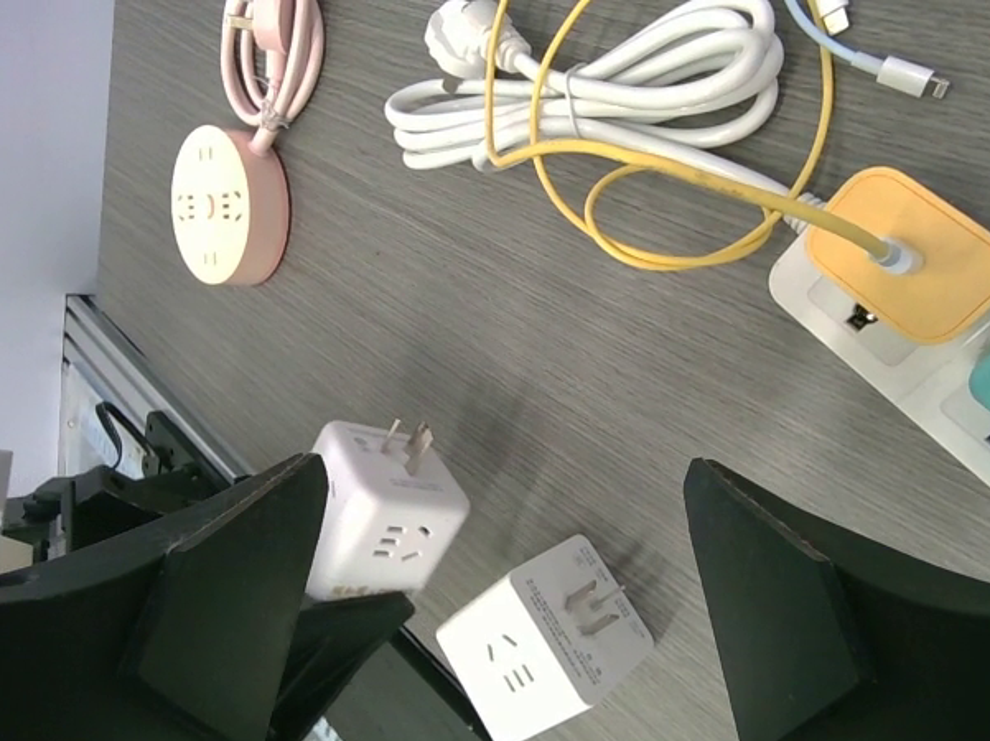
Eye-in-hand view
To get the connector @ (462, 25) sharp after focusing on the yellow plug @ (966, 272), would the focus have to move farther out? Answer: Yes.
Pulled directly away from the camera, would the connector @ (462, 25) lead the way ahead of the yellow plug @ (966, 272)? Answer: Yes.
